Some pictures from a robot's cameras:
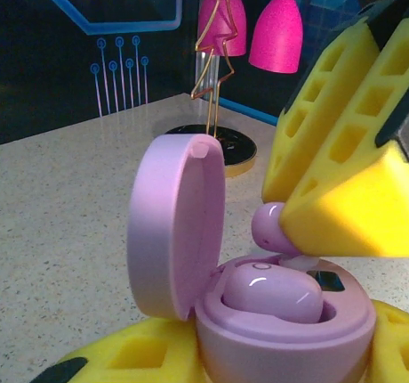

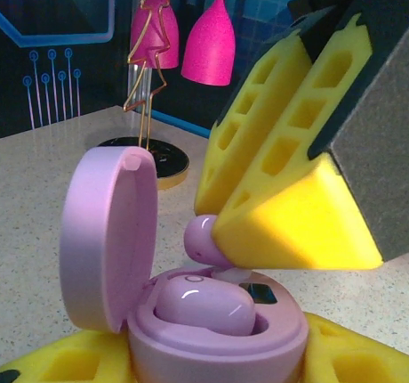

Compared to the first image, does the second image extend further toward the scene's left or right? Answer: right
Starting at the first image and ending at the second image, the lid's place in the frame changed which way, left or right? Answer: left
